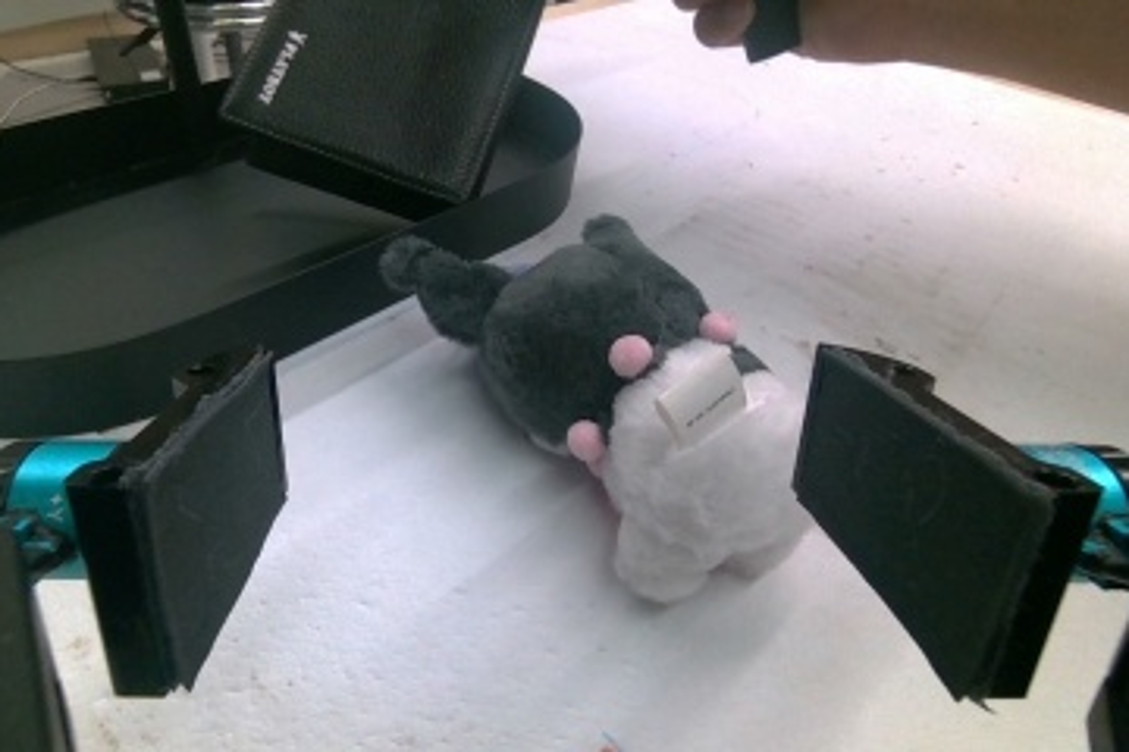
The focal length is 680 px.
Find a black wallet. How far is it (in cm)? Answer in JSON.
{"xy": [371, 89], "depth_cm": 23.8}
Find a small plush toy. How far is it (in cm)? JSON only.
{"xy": [619, 374], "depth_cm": 16.6}
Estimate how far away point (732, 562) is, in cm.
17.1
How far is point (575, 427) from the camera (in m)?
0.171
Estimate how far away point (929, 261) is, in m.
0.298
